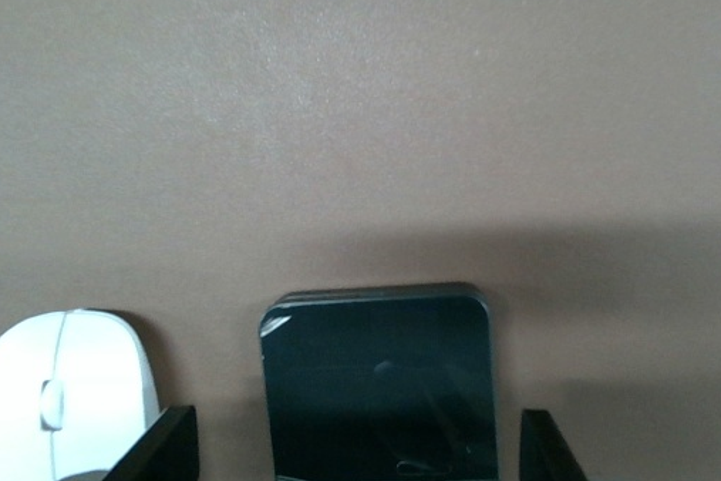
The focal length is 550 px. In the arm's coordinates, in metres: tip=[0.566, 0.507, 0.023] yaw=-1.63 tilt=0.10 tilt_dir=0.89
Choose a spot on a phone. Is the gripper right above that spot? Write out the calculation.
Phone: at (380, 413)
Spot straight below the gripper: (367, 413)
Error right in the image ≈ 0.004 m
Error up in the image ≈ 0.000 m
Image right, in the arm's axes = (cos(yaw), sin(yaw)) = (cos(-1.63), sin(-1.63)) = (-0.059, -0.998)
Image up, in the arm's axes = (-sin(yaw), cos(yaw)) = (0.998, -0.059)
Move = error right × image right + error up × image up = 0.004 × (-0.059, -0.998) + 0.000 × (0.998, -0.059) = (0.000, -0.004) m
Target = tip + move = (0.566, 0.507) + (0.000, -0.004) = (0.566, 0.503) m
Length of the move = √(0.000² + (-0.004)²) = 0.004 m
Lined up (within 0.02 m)? 0.004 < 0.02, so yes
